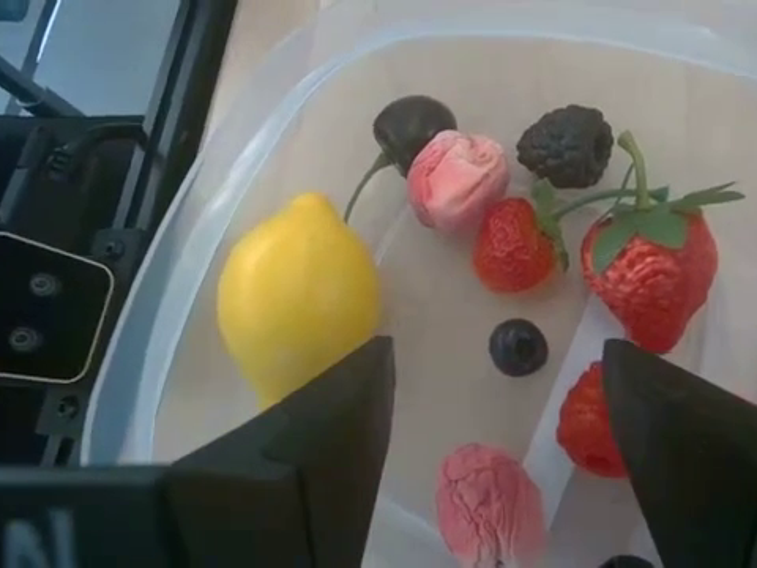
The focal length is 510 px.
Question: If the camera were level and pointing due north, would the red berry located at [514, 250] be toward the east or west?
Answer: east

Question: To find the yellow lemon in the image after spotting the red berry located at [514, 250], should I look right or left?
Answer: left

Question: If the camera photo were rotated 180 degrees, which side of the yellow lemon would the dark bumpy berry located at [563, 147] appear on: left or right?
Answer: left

